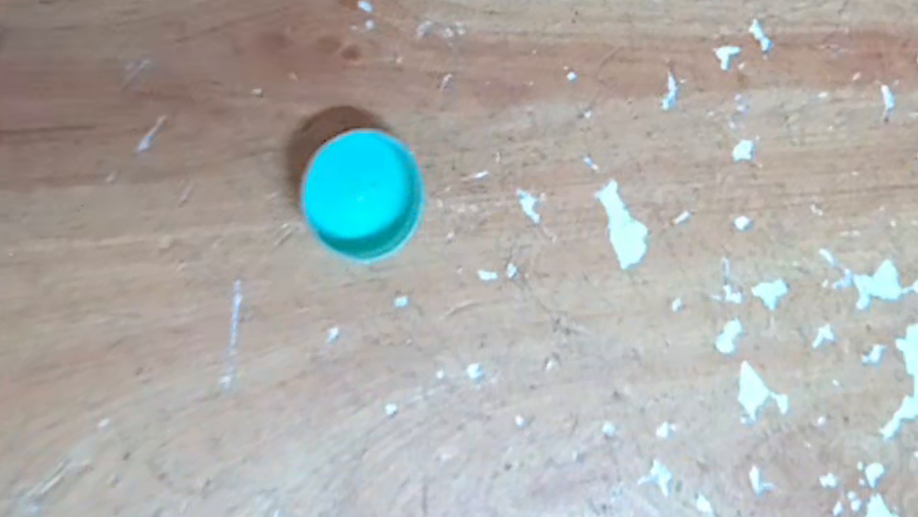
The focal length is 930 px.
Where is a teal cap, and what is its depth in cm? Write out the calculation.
Pixel: (360, 183)
Edge pixels: (334, 137), (391, 252)
Size in the image = sqrt((391 - 334)**2 + (252 - 137)**2) = 128 px
Actual size ~ 2.6 cm
Depth = focal length * actual size / size in the image = 930 * 2.6 / 128 = 18.9 cm
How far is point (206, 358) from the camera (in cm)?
19.6
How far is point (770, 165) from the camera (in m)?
0.236
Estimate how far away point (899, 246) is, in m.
0.247
